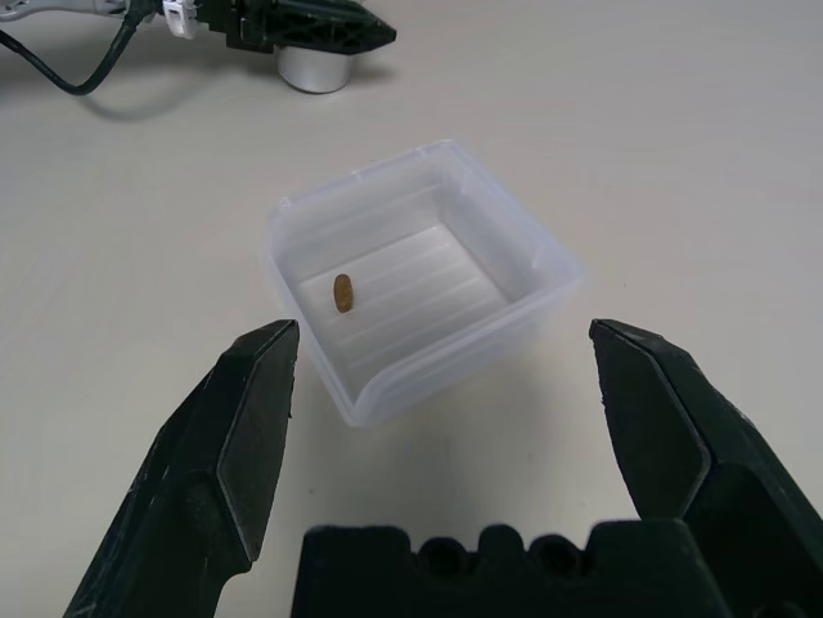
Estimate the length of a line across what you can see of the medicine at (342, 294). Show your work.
Actual span ~ 1.8 cm
Edge pixels: (340, 274), (345, 311)
Span in the image = sqrt((345 - 340)**2 + (311 - 274)**2) = 37 px
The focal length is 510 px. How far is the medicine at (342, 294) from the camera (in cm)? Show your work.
Distance from the camera = focal length * actual span / span in the image = 510 * 1.8 / 37 = 24.8 cm
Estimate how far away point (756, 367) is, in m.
0.230
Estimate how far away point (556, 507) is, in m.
0.195
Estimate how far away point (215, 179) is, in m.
0.324
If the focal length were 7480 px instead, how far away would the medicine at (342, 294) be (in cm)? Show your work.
Distance from the camera = focal length * actual span / span in the image = 7480 * 1.8 / 37 = 363.9 cm
